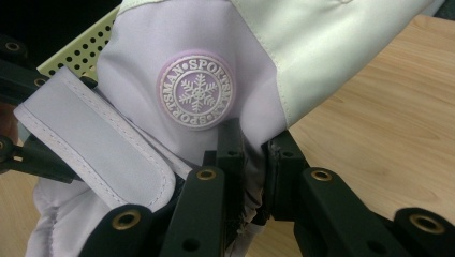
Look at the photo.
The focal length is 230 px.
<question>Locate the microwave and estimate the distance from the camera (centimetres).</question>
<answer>Not found.</answer>
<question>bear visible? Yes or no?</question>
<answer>No.</answer>
